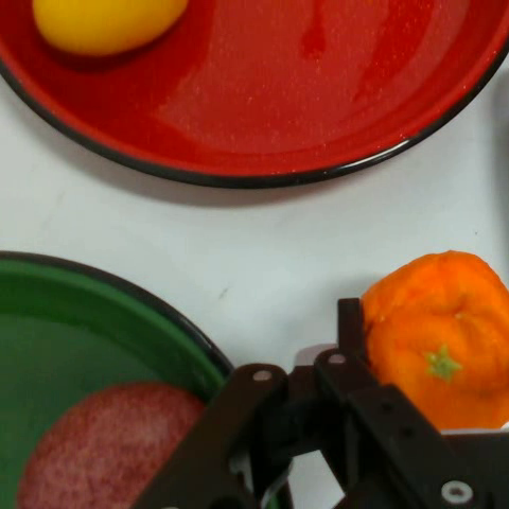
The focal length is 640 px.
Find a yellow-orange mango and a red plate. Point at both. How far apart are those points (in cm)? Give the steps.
Yellow-orange mango: at (105, 20), depth ≈ 25.0 cm
Red plate: at (296, 95), depth ≈ 27.8 cm
Offset in the image plane ≈ 7.5 cm
Depth offset = 27.8 - 25.0 = 2.8 cm
Distance = √(offset in the image plane² + depth offset²) = √(7.5² + 2.8²) = 8.0 cm
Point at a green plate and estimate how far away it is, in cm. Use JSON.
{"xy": [74, 319], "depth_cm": 22.9}
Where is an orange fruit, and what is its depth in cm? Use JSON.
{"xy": [450, 338], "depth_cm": 17.4}
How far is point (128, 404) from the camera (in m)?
0.191
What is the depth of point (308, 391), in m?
0.143
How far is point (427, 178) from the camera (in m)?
0.275
